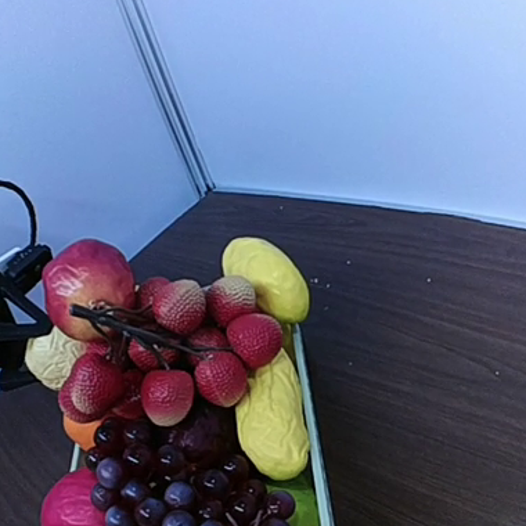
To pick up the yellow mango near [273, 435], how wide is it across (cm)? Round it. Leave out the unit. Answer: 5
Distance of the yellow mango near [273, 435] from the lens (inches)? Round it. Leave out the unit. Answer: 12
